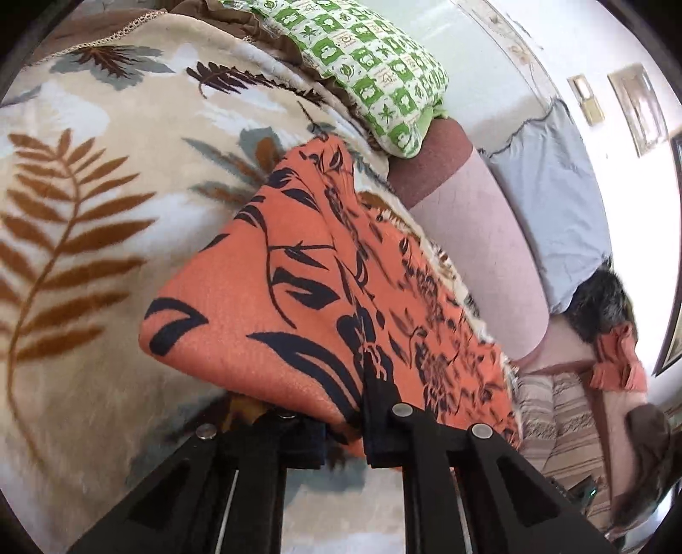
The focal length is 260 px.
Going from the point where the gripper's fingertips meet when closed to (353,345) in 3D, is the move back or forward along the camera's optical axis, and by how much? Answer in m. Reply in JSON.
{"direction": "back", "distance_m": 0.024}

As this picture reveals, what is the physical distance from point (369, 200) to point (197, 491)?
1.050 ft

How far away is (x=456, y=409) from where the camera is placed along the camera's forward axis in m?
0.224

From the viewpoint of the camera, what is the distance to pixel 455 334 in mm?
308

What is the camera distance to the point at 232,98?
0.195 metres

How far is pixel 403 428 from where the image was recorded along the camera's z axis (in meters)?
0.071

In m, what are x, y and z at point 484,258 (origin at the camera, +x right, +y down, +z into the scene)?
(0.321, -0.071, 0.505)

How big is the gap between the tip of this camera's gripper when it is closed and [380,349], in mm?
33

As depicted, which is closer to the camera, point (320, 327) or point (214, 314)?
point (214, 314)

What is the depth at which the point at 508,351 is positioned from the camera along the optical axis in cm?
63.0

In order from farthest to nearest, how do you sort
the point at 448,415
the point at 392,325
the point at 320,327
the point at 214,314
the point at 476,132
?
the point at 476,132, the point at 448,415, the point at 392,325, the point at 320,327, the point at 214,314

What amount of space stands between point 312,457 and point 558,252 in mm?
822

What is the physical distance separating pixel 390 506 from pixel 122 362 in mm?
195

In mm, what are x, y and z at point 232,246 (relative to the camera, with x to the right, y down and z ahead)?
(-40, -17, 91)

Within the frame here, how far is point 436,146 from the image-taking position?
42.8 centimetres

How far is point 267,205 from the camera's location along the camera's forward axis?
12.2 cm

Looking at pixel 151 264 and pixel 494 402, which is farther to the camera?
pixel 494 402

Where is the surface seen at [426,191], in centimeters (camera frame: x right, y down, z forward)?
(16.7, -18.9, 45.3)

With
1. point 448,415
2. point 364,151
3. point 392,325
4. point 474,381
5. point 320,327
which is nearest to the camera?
point 320,327

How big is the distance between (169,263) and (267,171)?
121 millimetres

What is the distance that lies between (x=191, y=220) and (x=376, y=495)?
0.701 feet

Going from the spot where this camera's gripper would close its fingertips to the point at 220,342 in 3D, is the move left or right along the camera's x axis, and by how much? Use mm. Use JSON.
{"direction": "left", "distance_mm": 33}

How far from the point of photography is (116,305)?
0.079 meters

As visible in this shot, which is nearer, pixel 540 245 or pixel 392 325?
pixel 392 325

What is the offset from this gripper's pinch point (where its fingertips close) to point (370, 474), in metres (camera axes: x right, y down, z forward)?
(0.022, 0.093, 0.017)

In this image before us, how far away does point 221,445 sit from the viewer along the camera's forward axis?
6.2 centimetres
